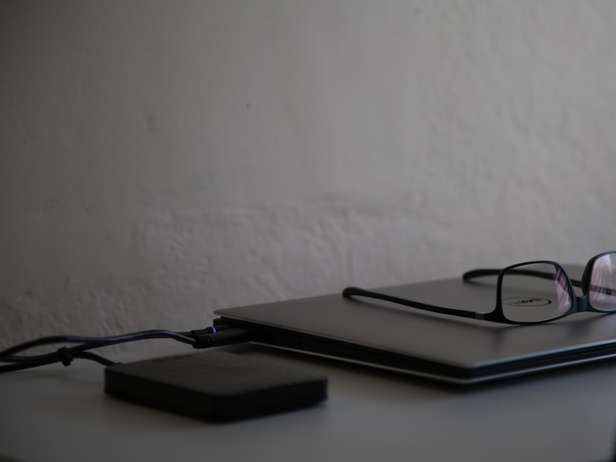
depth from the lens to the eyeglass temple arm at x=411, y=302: 94.2 cm
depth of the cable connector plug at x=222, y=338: 94.4 cm
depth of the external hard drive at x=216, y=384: 77.4 cm
